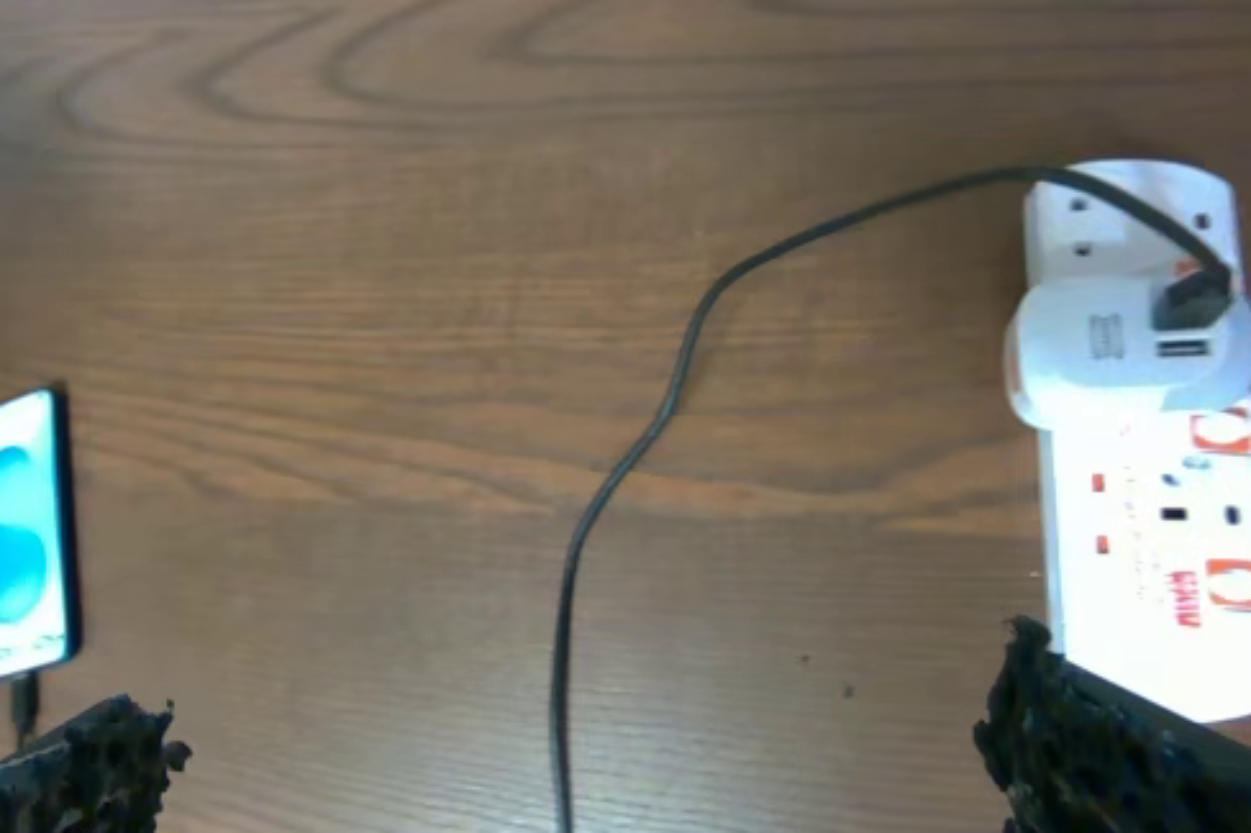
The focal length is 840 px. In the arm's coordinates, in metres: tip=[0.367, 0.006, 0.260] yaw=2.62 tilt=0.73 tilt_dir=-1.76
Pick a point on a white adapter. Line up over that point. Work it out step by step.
White adapter: at (1116, 344)
Spot straight below the gripper: (725, 685)
Offset right in the picture ~ 0.140 m
Offset up in the picture ~ 0.112 m
Picture right, in the arm's axes = (cos(yaw), sin(yaw)) = (cos(2.62), sin(2.62)) = (-0.867, 0.498)
Picture up, in the arm's axes = (-sin(yaw), cos(yaw)) = (-0.498, -0.867)
Move = offset right * picture right + offset up * picture up = 0.140 * (-0.867, 0.498) + 0.112 * (-0.498, -0.867) = (-0.177, -0.027) m
Goal = tip + move = (0.367, 0.006) + (-0.177, -0.027) = (0.190, -0.021) m
Length of the move = sqrt((-0.177)**2 + (-0.027)**2) = 0.179 m
Lined up already (within 0.02 m)? 0.179 >= 0.02, so no
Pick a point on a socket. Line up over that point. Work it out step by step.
Socket: at (1177, 539)
Spot straight below the gripper: (725, 685)
Offset right in the picture ~ 0.159 m
Offset up in the picture ~ 0.051 m
Picture right, in the arm's axes = (cos(yaw), sin(yaw)) = (cos(2.62), sin(2.62)) = (-0.867, 0.498)
Picture up, in the arm's axes = (-sin(yaw), cos(yaw)) = (-0.498, -0.867)
Move = offset right * picture right + offset up * picture up = 0.159 * (-0.867, 0.498) + 0.051 * (-0.498, -0.867) = (-0.163, 0.035) m
Goal = tip + move = (0.367, 0.006) + (-0.163, 0.035) = (0.204, 0.041) m
Length of the move = sqrt((-0.163)**2 + 0.035**2) = 0.167 m
Lined up already (within 0.02 m)? 0.167 >= 0.02, so no
